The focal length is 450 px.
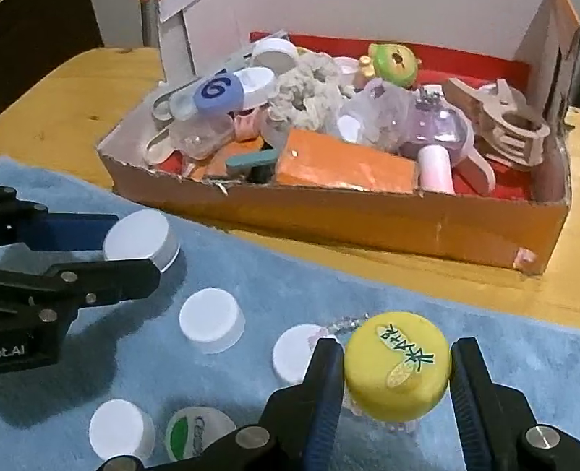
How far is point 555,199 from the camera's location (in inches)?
7.81

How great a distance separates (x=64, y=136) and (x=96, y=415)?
306 millimetres

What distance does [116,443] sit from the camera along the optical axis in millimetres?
172

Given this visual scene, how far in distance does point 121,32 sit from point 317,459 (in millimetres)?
1876

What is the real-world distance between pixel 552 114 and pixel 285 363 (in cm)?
21.3

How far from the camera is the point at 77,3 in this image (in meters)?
1.473

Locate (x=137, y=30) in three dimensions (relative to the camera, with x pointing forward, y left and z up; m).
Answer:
(1.551, 0.632, 0.779)

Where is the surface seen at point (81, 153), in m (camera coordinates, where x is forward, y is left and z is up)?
(0.367, 0.191, 0.071)

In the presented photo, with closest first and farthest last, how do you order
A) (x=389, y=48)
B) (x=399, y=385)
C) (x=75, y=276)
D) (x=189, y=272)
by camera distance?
(x=399, y=385), (x=75, y=276), (x=189, y=272), (x=389, y=48)

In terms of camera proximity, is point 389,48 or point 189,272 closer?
point 189,272

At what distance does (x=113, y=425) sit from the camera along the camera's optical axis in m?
0.179

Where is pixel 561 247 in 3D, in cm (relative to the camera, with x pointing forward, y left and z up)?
(22.6, -15.7, -0.7)

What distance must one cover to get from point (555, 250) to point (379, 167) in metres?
0.116

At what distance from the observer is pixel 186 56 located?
337mm

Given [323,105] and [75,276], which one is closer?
[75,276]

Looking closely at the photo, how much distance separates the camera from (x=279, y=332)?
0.698 ft

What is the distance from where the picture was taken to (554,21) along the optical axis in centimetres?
25.2

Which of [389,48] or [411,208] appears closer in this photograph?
[411,208]

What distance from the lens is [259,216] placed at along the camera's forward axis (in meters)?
0.252

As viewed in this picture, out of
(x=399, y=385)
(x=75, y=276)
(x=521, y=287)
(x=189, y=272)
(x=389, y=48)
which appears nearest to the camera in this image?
(x=399, y=385)

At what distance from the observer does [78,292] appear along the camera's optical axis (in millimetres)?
162

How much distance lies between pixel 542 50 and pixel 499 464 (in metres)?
0.344

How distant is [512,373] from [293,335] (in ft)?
0.331
